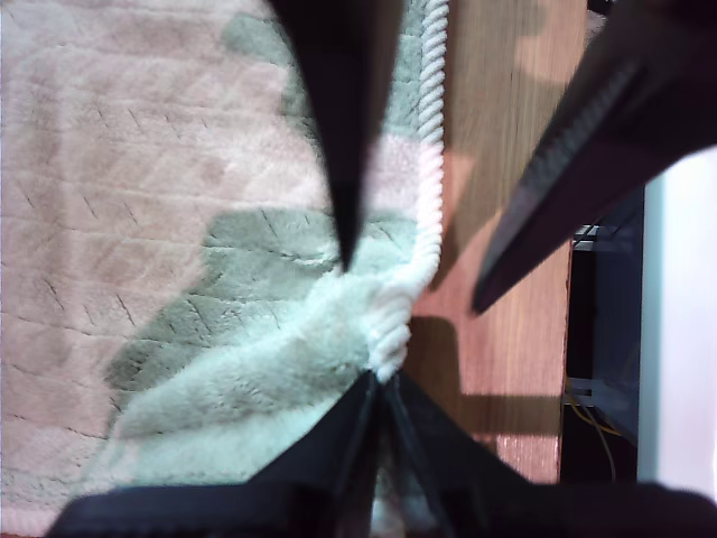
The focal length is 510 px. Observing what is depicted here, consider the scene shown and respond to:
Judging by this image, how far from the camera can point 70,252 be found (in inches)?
8.88

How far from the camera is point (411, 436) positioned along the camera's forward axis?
95mm

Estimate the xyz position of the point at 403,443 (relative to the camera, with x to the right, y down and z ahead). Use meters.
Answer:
(0.008, 0.034, 0.102)

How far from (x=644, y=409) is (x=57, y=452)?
9.33 inches

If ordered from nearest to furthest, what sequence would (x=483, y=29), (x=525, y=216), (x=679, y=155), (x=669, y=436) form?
(x=679, y=155) → (x=525, y=216) → (x=669, y=436) → (x=483, y=29)

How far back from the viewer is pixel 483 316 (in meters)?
0.201

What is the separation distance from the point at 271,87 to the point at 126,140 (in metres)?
0.071

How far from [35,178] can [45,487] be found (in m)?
0.137

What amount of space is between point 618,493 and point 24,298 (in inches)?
9.79

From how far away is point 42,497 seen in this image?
21.0 cm

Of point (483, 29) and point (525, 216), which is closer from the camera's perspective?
point (525, 216)

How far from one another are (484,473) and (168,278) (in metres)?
0.171

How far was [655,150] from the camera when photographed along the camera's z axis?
3.67 inches

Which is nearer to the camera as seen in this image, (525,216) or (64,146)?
(525,216)

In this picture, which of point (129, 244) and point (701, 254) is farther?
point (129, 244)

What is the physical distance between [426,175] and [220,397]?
4.75 inches

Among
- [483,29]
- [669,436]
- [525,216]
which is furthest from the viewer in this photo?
[483,29]

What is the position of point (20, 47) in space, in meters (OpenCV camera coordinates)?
(-0.169, -0.111, 0.247)

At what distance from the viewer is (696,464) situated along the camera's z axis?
0.602ft

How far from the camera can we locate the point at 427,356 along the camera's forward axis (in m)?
0.202

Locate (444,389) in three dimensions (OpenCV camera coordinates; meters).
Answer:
(0.031, 0.045, 0.199)

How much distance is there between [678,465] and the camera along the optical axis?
185 mm

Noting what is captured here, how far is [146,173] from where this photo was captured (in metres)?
0.227
